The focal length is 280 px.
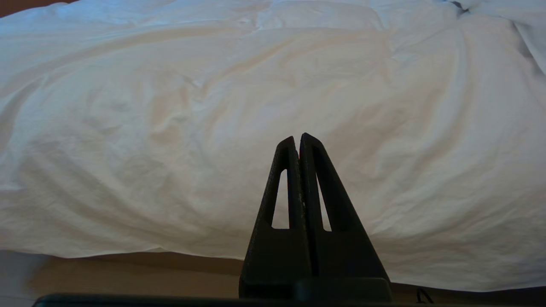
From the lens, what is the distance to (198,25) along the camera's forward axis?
611 millimetres

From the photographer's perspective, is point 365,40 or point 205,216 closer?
point 205,216

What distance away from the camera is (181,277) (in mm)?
709

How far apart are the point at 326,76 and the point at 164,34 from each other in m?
0.368

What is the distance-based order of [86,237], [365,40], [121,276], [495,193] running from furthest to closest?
[121,276], [365,40], [86,237], [495,193]

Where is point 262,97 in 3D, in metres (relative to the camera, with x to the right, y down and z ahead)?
(-0.015, -0.083, 0.388)

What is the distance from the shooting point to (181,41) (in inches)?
21.40

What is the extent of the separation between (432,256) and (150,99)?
0.434 m

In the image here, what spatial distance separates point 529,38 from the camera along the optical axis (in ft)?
1.121

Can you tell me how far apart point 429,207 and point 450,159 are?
6.1 cm

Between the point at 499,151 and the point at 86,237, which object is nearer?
the point at 499,151

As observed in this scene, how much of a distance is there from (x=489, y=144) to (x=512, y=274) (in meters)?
0.178

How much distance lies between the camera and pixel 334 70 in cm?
42.4

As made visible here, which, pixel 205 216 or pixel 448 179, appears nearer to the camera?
pixel 448 179

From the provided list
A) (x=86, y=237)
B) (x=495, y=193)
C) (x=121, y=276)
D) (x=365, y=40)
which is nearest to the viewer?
(x=495, y=193)

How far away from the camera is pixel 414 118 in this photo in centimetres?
32.7

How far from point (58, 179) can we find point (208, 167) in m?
0.214

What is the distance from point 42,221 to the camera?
0.383 metres

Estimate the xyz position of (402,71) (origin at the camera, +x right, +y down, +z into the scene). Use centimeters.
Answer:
(17.5, -11.6, 37.5)

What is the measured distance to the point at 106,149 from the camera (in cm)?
37.0

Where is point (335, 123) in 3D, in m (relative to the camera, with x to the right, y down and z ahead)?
(0.077, -0.042, 0.344)

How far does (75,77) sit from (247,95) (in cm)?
27.3

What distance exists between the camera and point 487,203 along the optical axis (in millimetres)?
294
